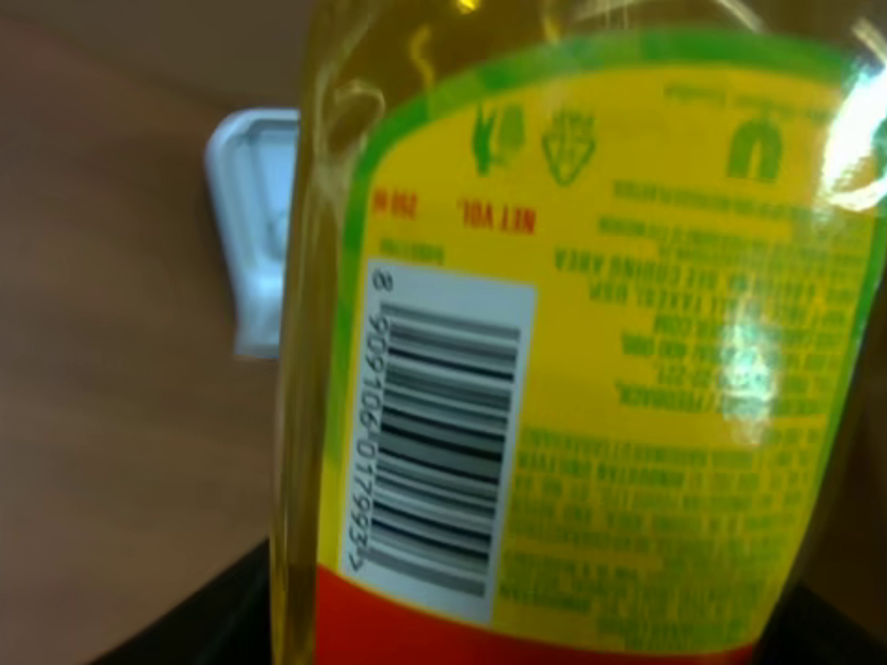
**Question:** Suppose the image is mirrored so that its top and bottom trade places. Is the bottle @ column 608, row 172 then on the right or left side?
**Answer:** Right

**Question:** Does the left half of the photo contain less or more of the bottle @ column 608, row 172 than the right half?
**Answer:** Less

